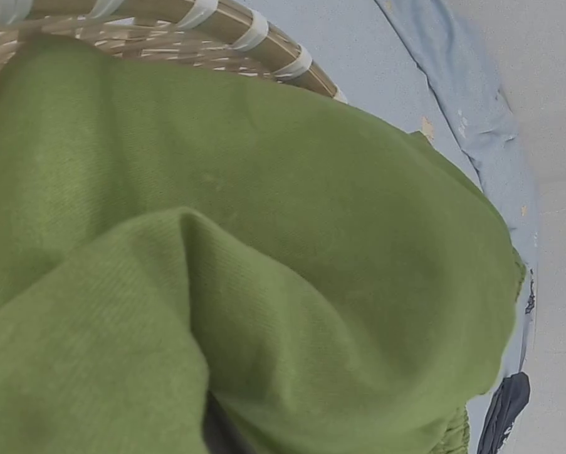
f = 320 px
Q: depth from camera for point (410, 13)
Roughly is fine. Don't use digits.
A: Forty-six centimetres
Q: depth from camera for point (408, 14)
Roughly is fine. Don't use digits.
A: Forty-six centimetres
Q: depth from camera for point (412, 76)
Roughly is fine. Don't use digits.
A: Forty-five centimetres
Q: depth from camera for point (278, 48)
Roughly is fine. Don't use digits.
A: Twelve centimetres
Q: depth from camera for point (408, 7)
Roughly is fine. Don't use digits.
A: Forty-five centimetres
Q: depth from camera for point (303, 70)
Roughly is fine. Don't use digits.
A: Thirteen centimetres
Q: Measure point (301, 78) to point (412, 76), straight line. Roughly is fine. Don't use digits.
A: Forty centimetres
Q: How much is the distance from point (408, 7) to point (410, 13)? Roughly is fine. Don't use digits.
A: One centimetre
